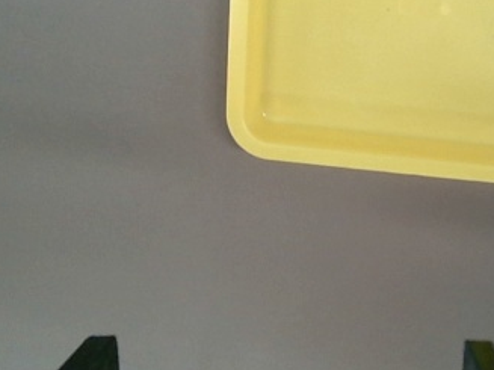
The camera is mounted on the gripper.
In a straight line, how far is the yellow tray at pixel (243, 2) from the fingertips? Write numbers in words.
=> Thirty-three centimetres
